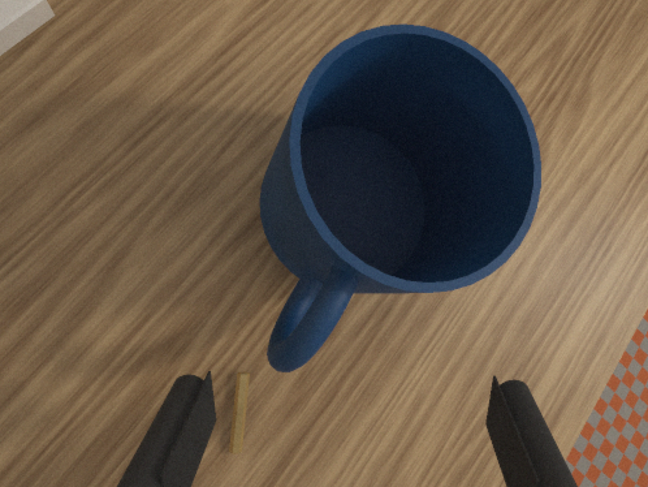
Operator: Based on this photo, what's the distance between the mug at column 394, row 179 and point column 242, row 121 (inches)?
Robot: Somewhere around 3.0 in.
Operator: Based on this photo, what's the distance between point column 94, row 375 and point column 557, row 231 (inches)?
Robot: Somewhere around 9.3 in.
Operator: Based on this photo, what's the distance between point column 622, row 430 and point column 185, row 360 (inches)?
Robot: Somewhere around 61.8 in.
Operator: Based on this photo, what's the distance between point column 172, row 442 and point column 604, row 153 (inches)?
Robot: Somewhere around 10.7 in.
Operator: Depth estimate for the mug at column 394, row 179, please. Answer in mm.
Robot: 229 mm from the camera.
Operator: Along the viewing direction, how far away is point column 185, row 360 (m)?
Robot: Roughly 0.203 m.
